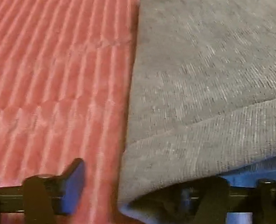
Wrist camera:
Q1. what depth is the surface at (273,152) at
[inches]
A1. Approximately 3.6 in.

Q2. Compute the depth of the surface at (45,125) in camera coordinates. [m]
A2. Somewhere near 0.159 m.

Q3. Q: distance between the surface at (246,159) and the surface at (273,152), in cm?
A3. About 1.1 cm, straight-line.

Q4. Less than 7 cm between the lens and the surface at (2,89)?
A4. nope

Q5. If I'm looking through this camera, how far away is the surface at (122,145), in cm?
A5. Close to 16.4 cm.

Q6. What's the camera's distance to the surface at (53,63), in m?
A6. That's 0.192 m.

